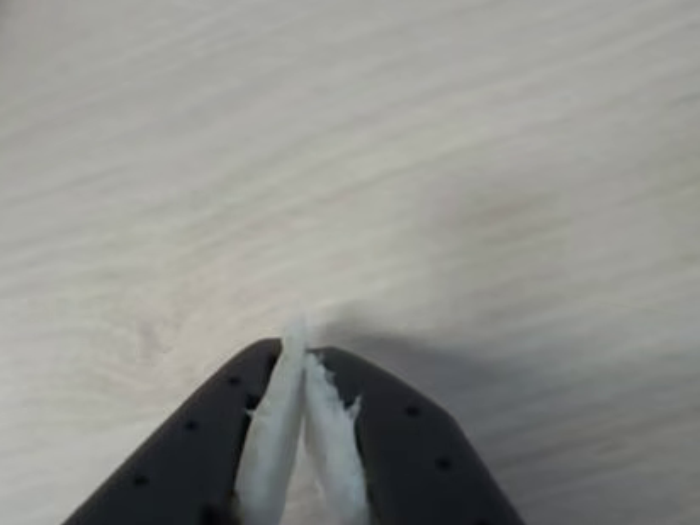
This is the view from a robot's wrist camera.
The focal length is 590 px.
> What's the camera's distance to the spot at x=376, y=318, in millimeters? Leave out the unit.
119
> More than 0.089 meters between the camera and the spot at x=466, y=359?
yes
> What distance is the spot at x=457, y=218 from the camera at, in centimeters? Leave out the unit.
11.9
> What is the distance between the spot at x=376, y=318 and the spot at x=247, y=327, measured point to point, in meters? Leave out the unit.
0.027
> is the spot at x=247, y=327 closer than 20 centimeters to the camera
yes
